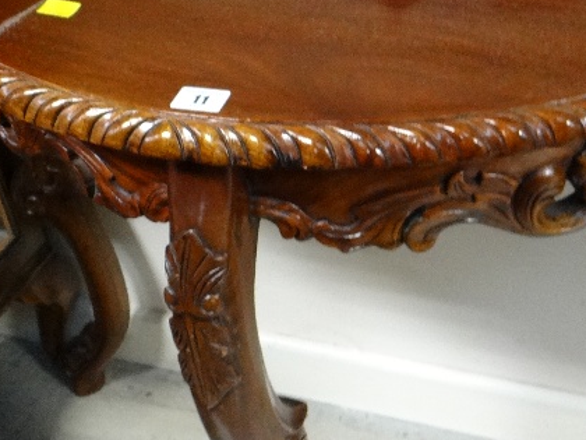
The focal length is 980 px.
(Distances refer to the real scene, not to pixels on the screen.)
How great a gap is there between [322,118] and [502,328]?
673 mm

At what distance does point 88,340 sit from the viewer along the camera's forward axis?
1.32 meters

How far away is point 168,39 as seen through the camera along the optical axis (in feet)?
1.99

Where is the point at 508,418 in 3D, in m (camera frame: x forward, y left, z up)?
(1.20, -0.27, -0.25)

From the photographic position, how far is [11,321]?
1440mm

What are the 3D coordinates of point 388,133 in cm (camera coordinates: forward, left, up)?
(52, -5, 5)

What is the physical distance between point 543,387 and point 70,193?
0.60 meters

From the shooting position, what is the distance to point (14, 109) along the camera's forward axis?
59cm

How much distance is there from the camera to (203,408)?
0.69 metres

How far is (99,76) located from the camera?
58cm

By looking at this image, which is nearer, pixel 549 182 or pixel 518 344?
pixel 549 182

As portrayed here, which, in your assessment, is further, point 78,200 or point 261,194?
point 78,200

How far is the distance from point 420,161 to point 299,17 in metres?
0.15

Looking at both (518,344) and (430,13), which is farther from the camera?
(518,344)

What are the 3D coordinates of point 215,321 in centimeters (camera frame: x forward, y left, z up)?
(63, 5, -6)

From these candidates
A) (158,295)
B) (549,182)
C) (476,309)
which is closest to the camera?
(549,182)

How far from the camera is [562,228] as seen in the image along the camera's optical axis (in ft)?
1.94

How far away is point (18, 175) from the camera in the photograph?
1.15m

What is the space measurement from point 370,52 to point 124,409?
88 centimetres

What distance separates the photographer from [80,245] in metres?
1.21

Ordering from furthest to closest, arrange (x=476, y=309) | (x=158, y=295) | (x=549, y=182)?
(x=158, y=295)
(x=476, y=309)
(x=549, y=182)

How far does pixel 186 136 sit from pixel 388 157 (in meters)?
0.11

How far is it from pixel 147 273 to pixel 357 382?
0.31 m
